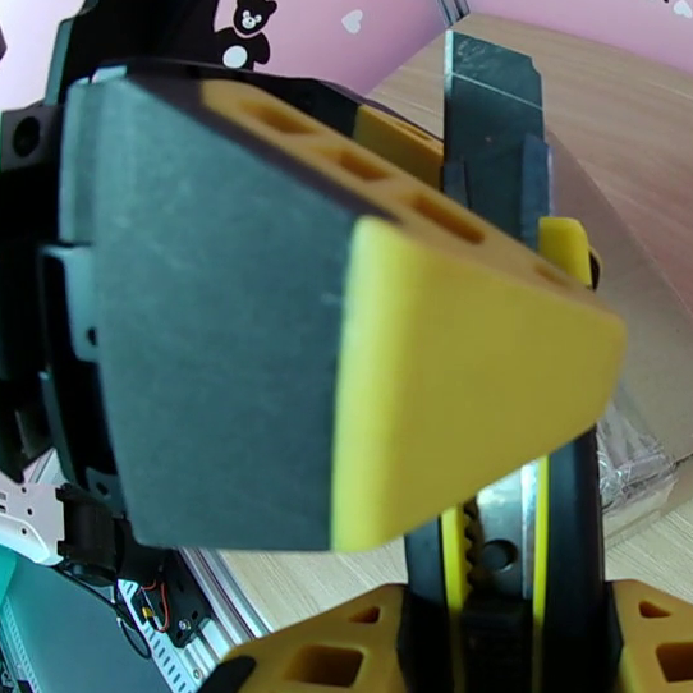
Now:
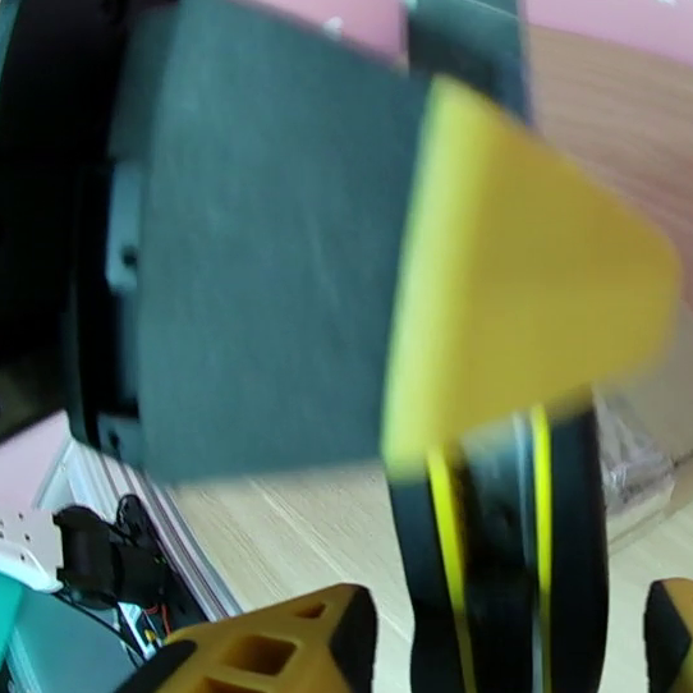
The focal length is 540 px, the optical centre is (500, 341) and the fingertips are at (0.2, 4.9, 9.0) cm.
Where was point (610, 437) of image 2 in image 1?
[617, 437]
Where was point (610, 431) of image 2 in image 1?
[617, 431]
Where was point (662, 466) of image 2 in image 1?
[665, 466]
